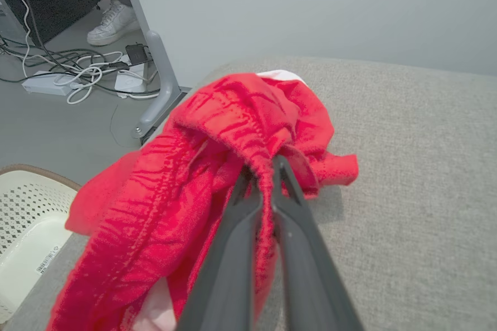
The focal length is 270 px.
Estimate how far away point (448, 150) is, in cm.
20.2
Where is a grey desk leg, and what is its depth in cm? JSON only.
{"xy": [169, 93], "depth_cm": 79.1}
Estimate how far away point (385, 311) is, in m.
0.138
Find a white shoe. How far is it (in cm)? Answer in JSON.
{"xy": [120, 22], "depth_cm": 115.3}
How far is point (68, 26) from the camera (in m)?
1.241
